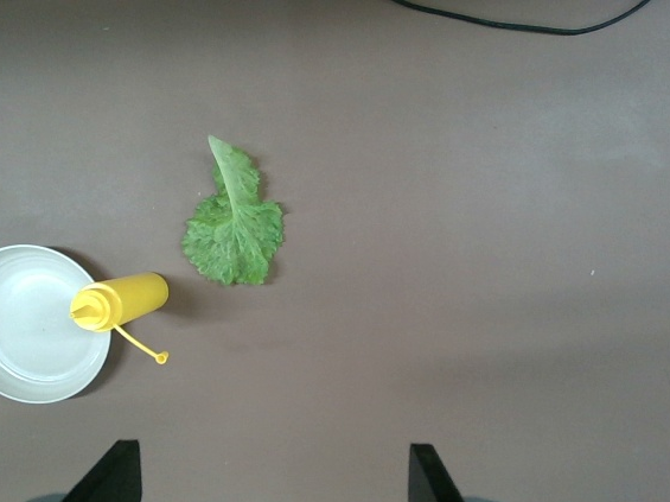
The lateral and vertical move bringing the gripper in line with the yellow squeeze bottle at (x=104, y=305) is 6.8 inches left and 0.5 inches up.
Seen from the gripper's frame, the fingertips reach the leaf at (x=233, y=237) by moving 2.9 inches left, 2.9 inches up and 15.3 inches forward.
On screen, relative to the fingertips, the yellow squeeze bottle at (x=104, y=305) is higher.
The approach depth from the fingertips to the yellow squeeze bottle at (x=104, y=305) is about 10.2 inches.
